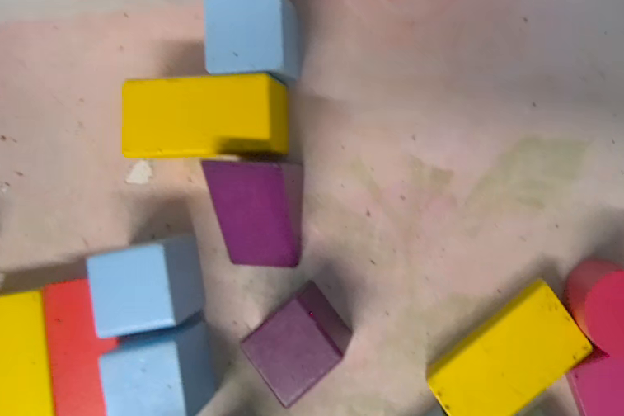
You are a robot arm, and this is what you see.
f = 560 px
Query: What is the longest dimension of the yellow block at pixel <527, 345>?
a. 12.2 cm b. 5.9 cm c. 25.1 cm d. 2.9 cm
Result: b.
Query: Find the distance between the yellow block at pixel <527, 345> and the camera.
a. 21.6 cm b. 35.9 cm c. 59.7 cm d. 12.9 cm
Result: a.
